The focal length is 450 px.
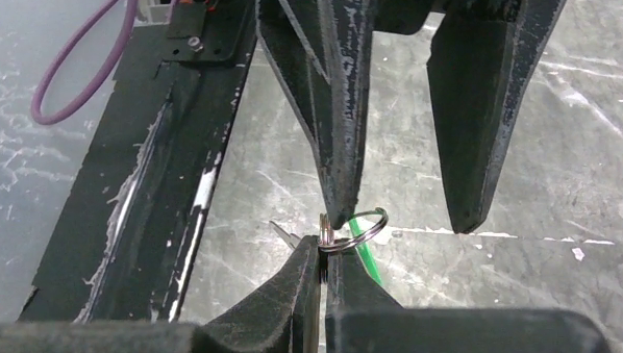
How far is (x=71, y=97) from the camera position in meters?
0.426

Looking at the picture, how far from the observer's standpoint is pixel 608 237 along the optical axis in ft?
0.879

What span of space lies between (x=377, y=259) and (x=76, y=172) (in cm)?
25.6

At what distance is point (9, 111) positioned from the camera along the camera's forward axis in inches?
17.11

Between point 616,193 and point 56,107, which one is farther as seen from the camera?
point 56,107

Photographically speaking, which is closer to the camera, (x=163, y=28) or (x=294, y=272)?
(x=294, y=272)

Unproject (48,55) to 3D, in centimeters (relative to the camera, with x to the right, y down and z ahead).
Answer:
(-25.5, -11.7, 46.2)

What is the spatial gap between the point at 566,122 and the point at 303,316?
29.9cm

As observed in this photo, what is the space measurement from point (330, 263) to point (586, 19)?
351 mm

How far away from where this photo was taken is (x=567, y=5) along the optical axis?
1.184 feet

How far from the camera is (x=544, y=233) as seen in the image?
0.913 ft

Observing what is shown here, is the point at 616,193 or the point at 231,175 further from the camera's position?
the point at 231,175

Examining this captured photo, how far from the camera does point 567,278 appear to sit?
10.33 inches

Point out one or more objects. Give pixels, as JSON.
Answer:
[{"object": "keyring", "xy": [362, 229]}]

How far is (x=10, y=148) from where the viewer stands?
0.412 meters

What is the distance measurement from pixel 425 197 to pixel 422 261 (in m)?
0.047

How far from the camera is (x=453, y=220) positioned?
5.34 inches

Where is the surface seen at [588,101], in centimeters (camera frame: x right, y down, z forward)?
(20.2, -5.5, 31.6)
